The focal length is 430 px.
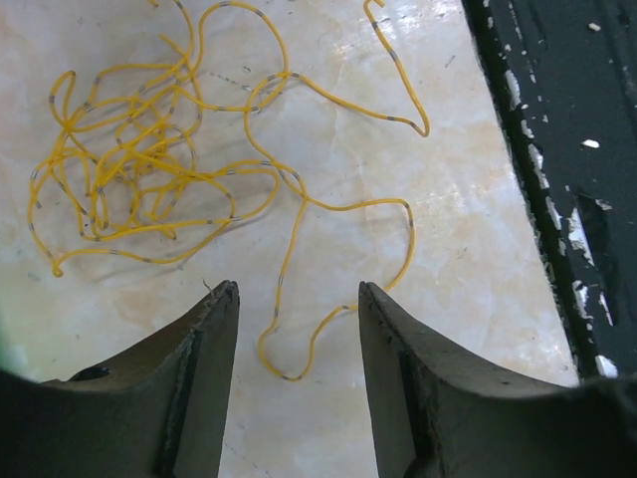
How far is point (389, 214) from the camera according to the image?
188mm

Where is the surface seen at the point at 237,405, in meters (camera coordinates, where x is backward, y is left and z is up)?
(-0.197, 0.038, -0.077)

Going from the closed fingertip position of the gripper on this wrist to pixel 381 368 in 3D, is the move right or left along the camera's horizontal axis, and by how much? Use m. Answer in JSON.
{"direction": "right", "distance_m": 0.023}

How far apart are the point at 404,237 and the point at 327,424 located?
0.302 ft

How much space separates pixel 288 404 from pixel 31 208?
150mm

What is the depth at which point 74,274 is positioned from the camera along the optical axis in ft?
0.638

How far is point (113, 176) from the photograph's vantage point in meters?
0.190

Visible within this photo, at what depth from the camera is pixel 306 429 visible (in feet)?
0.646

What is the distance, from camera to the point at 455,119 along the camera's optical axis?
18.3cm

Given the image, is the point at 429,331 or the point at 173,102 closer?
the point at 429,331

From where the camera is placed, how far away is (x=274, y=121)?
7.32 inches

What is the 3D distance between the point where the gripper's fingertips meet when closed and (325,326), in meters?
0.049

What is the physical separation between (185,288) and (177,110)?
0.080 meters

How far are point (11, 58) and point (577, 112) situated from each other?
24.7cm

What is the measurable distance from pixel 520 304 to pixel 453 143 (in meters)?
0.075

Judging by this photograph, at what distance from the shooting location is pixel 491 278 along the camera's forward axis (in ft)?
0.619

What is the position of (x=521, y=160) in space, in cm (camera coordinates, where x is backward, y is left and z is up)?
(-18.4, -8.5, 3.3)

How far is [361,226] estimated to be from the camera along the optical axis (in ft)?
0.618

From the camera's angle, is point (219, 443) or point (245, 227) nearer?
point (219, 443)

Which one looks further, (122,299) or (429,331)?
(122,299)

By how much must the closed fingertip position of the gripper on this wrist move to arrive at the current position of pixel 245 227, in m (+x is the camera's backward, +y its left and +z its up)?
(-0.041, 0.025, 0.024)

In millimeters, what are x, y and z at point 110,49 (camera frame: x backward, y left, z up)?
(-185, 92, 84)

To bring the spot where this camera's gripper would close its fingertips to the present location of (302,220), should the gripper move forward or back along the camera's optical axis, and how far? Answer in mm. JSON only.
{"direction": "forward", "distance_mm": 40}

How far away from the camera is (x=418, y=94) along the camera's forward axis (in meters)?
0.183

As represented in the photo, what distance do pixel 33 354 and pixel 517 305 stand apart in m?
0.224
